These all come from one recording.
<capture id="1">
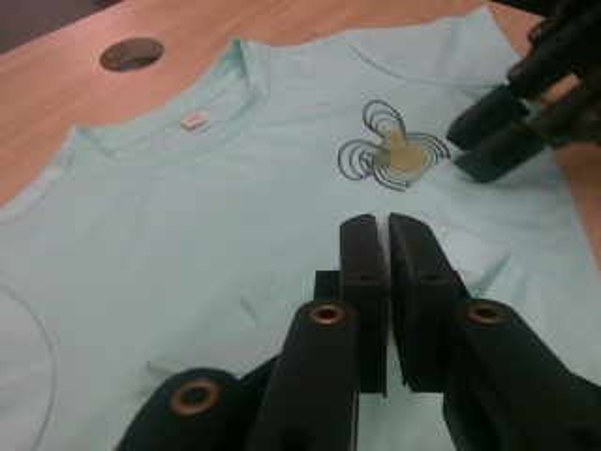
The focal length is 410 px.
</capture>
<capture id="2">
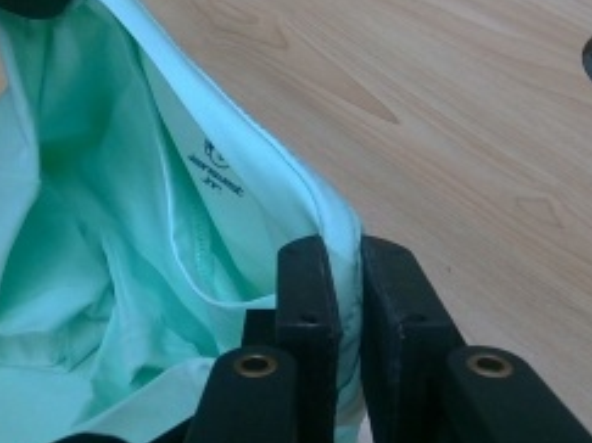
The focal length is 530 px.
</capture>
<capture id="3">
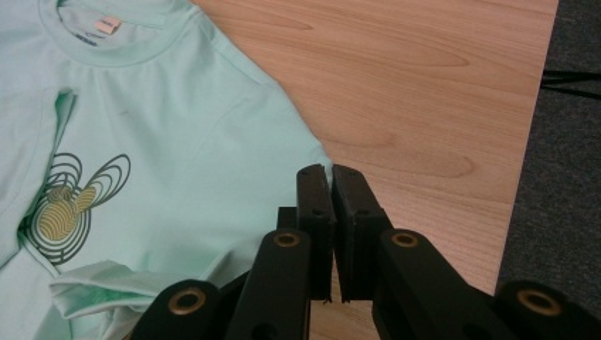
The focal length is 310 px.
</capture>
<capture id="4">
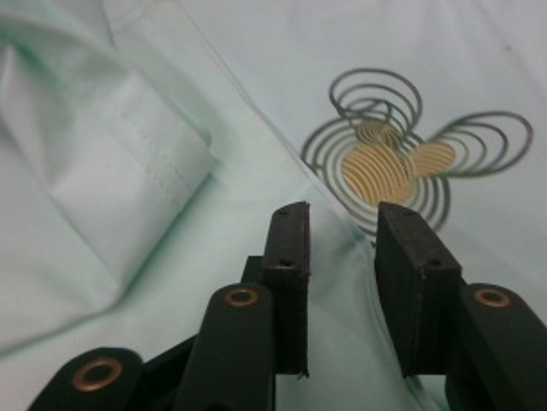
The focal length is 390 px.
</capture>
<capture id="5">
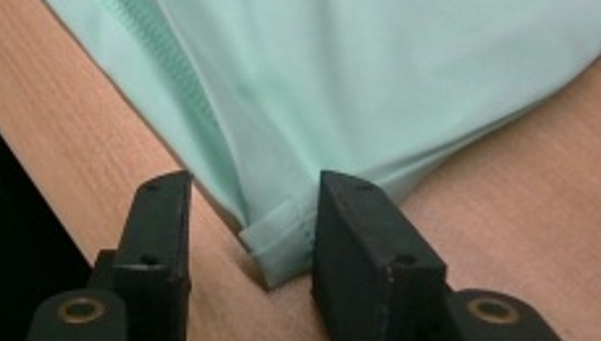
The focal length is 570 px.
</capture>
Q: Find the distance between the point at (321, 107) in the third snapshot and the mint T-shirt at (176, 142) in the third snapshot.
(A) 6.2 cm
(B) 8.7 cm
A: B
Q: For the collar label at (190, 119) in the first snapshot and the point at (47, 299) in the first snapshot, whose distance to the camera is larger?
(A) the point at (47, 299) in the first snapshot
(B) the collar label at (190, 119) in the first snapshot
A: B
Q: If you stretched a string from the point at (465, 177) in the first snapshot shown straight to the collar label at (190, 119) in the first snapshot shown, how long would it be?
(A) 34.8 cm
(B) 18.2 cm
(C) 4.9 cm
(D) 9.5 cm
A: B
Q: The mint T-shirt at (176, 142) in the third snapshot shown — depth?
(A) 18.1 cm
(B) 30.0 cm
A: A
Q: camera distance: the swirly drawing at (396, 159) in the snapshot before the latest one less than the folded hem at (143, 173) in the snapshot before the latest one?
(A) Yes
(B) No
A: B
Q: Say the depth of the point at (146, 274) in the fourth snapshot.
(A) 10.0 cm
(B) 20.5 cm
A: A
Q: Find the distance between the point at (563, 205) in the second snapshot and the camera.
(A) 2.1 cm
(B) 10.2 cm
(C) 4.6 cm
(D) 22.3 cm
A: D
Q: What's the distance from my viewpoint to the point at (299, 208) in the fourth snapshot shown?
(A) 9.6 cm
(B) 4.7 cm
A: A
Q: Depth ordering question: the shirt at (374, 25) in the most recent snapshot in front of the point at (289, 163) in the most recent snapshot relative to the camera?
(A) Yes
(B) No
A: B
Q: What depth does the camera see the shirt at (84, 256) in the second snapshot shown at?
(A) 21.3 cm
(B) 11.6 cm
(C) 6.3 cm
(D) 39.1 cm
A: A
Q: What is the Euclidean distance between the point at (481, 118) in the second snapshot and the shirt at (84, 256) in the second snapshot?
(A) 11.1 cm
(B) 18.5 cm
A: B
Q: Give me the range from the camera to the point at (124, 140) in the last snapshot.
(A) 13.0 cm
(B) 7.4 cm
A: A
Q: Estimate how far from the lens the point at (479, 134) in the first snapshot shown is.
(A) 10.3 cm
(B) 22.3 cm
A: B
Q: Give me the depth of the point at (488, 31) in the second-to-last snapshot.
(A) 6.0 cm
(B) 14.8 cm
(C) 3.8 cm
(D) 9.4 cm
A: B
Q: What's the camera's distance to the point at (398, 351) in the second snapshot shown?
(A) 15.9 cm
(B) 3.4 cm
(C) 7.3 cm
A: C
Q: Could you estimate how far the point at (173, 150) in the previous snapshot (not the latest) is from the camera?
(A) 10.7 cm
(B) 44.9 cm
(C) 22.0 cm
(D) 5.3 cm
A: A
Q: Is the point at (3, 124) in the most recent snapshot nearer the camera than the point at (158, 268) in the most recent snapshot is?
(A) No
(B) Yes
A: A
